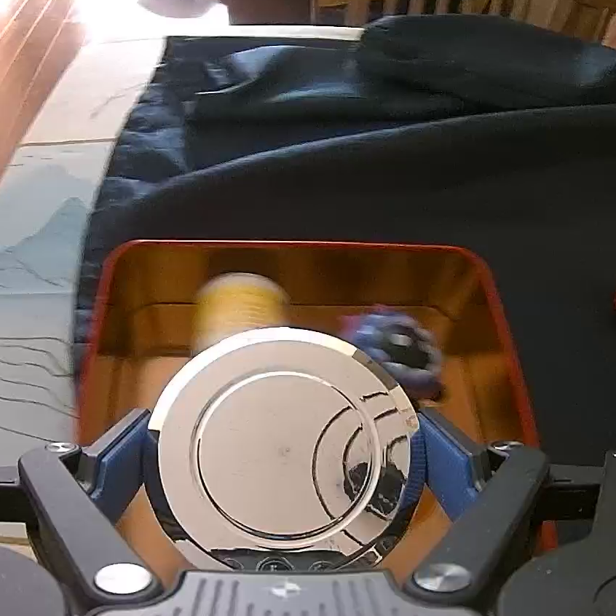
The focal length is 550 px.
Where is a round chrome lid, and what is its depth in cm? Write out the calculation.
Position in the image: (283, 435)
Endpoints: (158, 455), (410, 441)
Apparent size = sqrt((410 - 158)^2 + (455 - 441)^2) = 252 px
Real size: about 6.2 cm
Depth = focal length * real size / apparent size = 550 * 6.2 / 252 = 13.5 cm
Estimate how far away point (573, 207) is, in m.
0.369
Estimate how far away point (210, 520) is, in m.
0.121
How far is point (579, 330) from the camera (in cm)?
31.1
